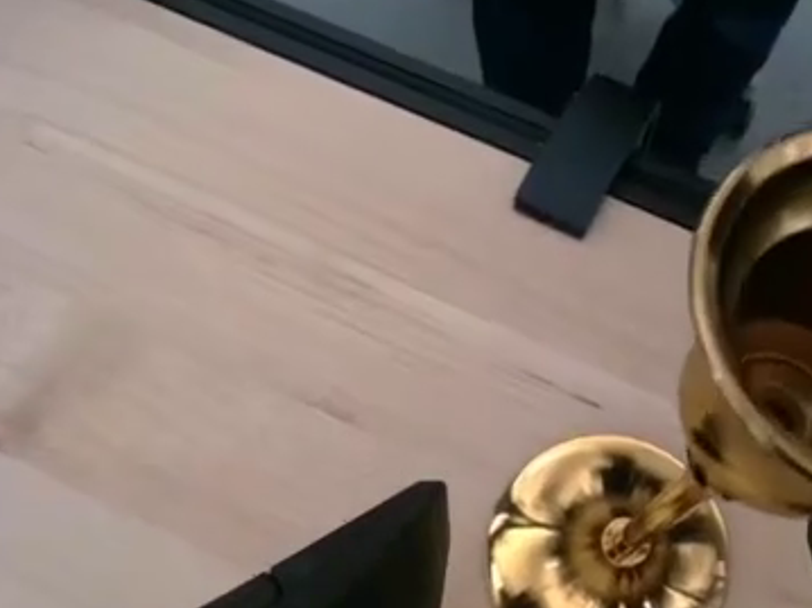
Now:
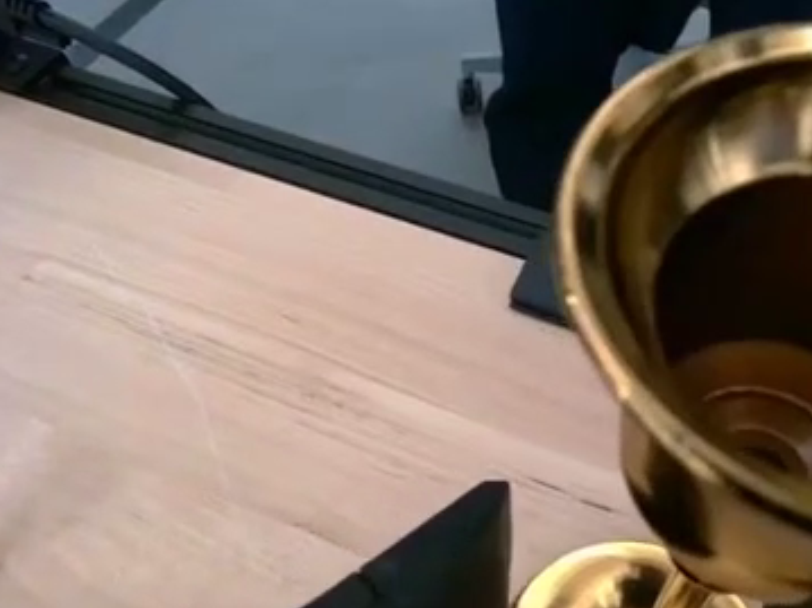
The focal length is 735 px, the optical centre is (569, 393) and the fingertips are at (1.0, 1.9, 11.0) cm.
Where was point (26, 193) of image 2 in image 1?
[19, 50]
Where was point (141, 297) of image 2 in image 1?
[149, 173]
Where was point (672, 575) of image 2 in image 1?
[677, 478]
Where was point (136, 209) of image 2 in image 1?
[136, 77]
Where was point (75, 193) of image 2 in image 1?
[71, 54]
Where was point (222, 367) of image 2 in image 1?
[234, 250]
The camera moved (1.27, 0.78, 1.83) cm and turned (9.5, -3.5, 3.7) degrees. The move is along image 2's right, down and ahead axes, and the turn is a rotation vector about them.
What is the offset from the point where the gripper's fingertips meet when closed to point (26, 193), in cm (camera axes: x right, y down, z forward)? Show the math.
Match in image 1: (19, 50)
Lens distortion: small
With the camera's turn undone = (19, 50) rotated by (-9.5, 3.5, -3.7) degrees = (98, 230)
Disparity in x = 98 - 26 = 72 px
Pixels from centre = 98 - 569 = -471 px
Depth = (focal length × move right - pixels from centre × move ahead) / disparity = (735 × 1.27 - (-471) × 1.83) / 72 = (933.45 - (-861.93)) / 72 = 1795.38 / 72 = 24.9 cm
Right of the camera ≈ -18.6 cm
Down from the camera ≈ -6.9 cm
From the fingertips = (right, down, depth) - fingertips = (-18.6, -6.9, 24.9) - (1.0, 1.9, 11.0) = (-19.6, -8.8, 13.9) cm
Between the fingers? no
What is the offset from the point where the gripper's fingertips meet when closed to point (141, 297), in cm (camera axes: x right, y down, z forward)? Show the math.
Match in image 1: (149, 173)
Lens distortion: small
With the camera's turn undone = (149, 173) rotated by (-9.5, 3.5, -3.7) degrees = (210, 329)
Disparity in x = 210 - 141 = 69 px
Pixels from centre = 210 - 569 = -359 px
Depth = (focal length × move right - pixels from centre × move ahead) / disparity = (735 × 1.27 - (-359) × 1.83) / 69 = (933.45 - (-656.97)) / 69 = 1590.42 / 69 = 23.0 cm
Right of the camera = (x - centre x) × depth / focal length = (141 - 569) × 23.0 / 735 = -13.4 cm
Down from the camera = (y - centre y) × depth / focal length = (297 - 393) × 23.0 / 735 = -3.0 cm
From the fingertips = (right, down, depth) - fingertips = (-13.4, -3.0, 23.0) - (1.0, 1.9, 11.0) = (-14.4, -4.9, 12.0) cm
Between the fingers? no
